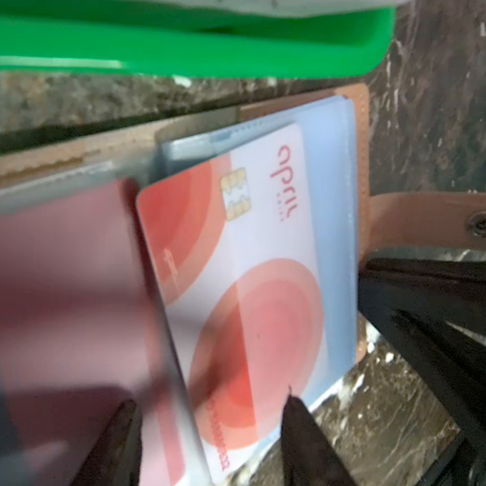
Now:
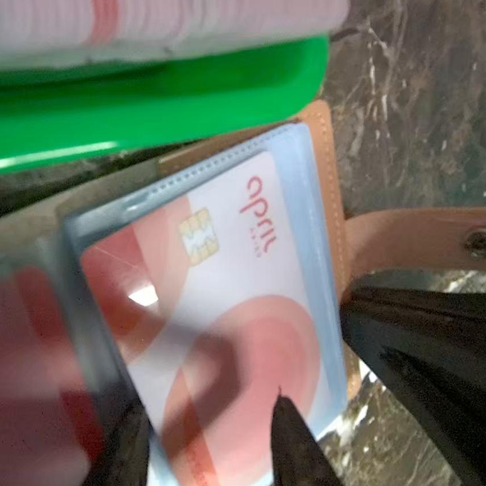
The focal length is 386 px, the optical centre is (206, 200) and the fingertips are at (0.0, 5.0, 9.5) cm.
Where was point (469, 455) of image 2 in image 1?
[466, 401]
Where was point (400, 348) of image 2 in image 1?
[411, 309]
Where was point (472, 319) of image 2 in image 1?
[477, 281]
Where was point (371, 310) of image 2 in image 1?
[386, 277]
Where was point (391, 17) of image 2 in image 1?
[406, 20]
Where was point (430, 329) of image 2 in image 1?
[441, 290]
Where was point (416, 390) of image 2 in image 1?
[420, 347]
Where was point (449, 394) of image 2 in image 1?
[447, 351]
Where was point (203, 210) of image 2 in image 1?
[241, 169]
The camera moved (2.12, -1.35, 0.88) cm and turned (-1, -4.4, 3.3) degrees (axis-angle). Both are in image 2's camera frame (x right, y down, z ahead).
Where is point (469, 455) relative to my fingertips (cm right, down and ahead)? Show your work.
Same point in image 1: (466, 401)
Lens distortion: small
With the camera's turn undone = (466, 401) rotated by (1, 4.4, -3.3) degrees = (521, 387)
Disparity in y = 387 - 455 = -68 px
Pixels from centre = 387 - 200 = 187 px
Depth = (focal length * move down - pixels from centre * move ahead) / disparity = (386 * (-1.35) - 187 * 0.88) / (-68) = (-521.1 - 164.56) / (-68) = -685.66 / (-68) = 10.1 cm
Right of the camera: about 6.9 cm
Down from the camera: about 6.3 cm
Offset = (right, down, depth) - fingertips = (6.9, 6.3, 10.1) - (0.0, 5.0, 9.5) = (6.9, 1.3, 0.6) cm
Between the fingers? no
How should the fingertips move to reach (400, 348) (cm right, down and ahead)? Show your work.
Same point in image 1: (411, 309)
Lens distortion: small
With the camera's turn undone = (411, 309) rotated by (1, 4.4, -3.3) degrees = (456, 293)
Disparity in x = 456 - 400 = 56 px
Pixels from centre = 456 - 206 = 250 px
Depth = (focal length * move right - pixels from centre * move ahead) / disparity = (386 * 2.12 - 250 * 0.88) / 56 = (818.32 - 220) / 56 = 598.32 / 56 = 10.7 cm
Right of the camera: about 5.4 cm
Down from the camera: about 3.8 cm
Offset = (right, down, depth) - fingertips = (5.4, 3.8, 10.7) - (0.0, 5.0, 9.5) = (5.4, -1.2, 1.2) cm
Between the fingers? no
